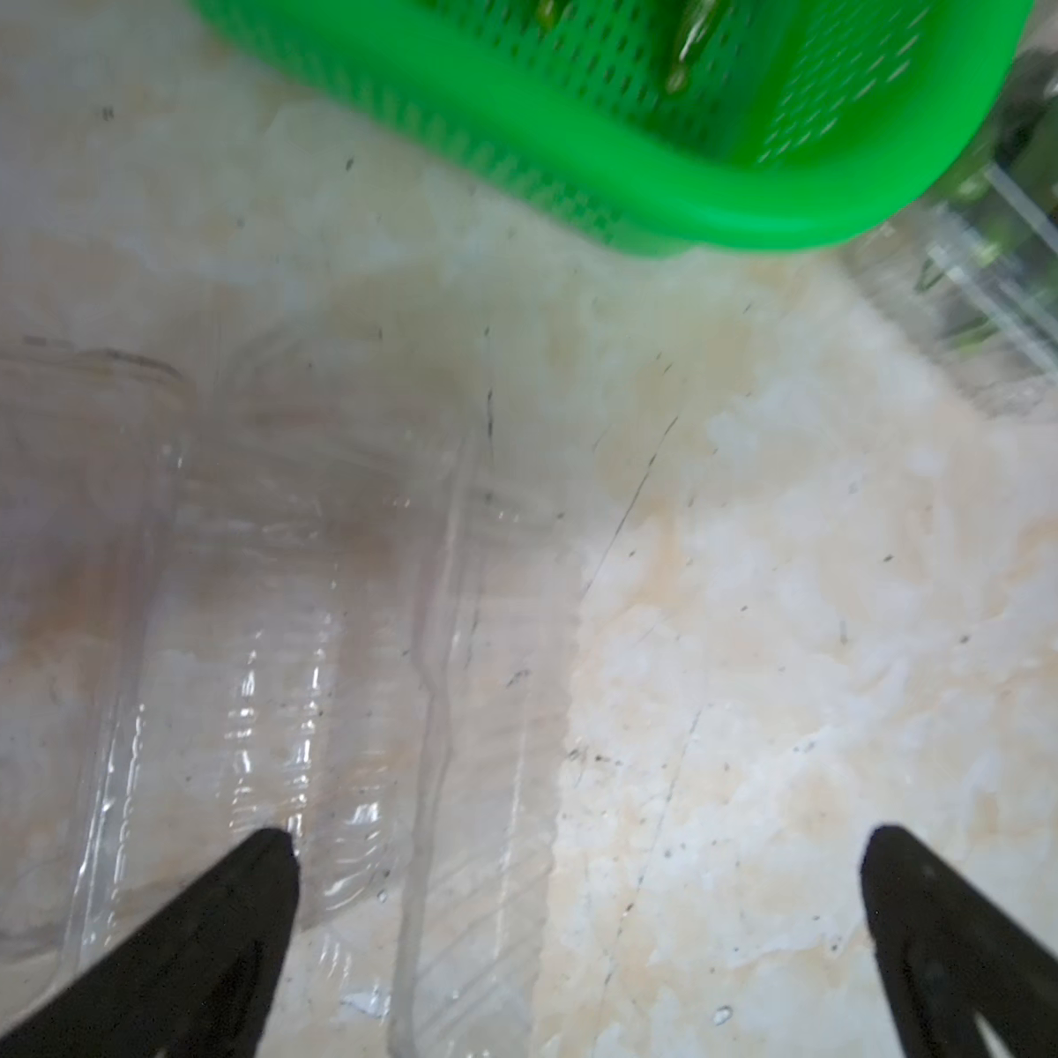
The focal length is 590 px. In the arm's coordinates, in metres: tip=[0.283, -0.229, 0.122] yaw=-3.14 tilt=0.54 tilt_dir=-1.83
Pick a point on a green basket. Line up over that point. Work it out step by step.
Green basket: pixel (428, 60)
Where the gripper would land: (520, 693)
Offset right in the image ≈ -0.025 m
Offset up in the image ≈ 0.135 m
Image right, in the arm's axes = (cos(yaw), sin(yaw)) = (cos(-3.14), sin(-3.14)) = (-1.000, -0.002)
Image up, in the arm's axes = (-sin(yaw), cos(yaw)) = (0.002, -1.000)
Move = offset right · image right + offset up · image up = -0.025 · (-1.000, -0.002) + 0.135 · (0.002, -1.000) = (0.025, -0.135) m
Target = tip + move = (0.283, -0.229) + (0.025, -0.135) = (0.308, -0.364) m
Distance to move = √(0.025² + (-0.135)²) = 0.137 m
Lined up before the move (within 0.02 m)? 0.137 ≥ 0.02, so no
